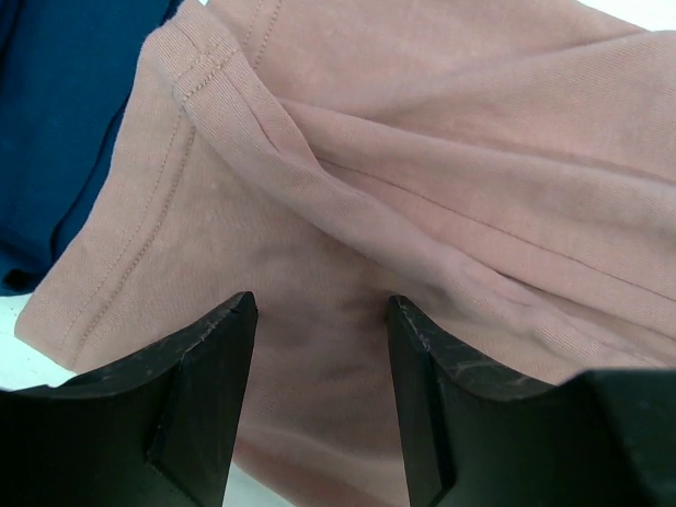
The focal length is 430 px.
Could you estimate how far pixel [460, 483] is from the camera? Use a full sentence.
The range from the camera to pixel [460, 483] is 6.7 centimetres.

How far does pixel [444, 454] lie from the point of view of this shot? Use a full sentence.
The range from the camera to pixel [444, 454] is 7.0 centimetres.

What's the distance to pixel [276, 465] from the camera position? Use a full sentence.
Pixel [276, 465] has a depth from the camera of 16.4 centimetres.

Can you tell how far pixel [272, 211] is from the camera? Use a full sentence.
The distance from the camera to pixel [272, 211] is 15.7 centimetres.

